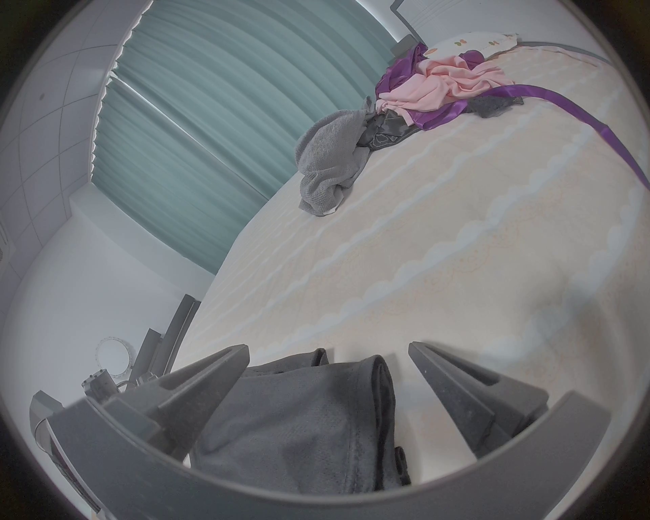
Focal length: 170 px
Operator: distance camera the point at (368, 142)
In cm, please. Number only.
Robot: 31.7
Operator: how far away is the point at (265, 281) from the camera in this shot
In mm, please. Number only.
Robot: 321
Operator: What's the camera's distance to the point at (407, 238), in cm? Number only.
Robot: 14.2
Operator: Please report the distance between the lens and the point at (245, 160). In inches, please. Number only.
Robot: 52.4
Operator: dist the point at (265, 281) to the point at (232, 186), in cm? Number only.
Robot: 159.8
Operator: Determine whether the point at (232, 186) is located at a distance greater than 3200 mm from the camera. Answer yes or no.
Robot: no
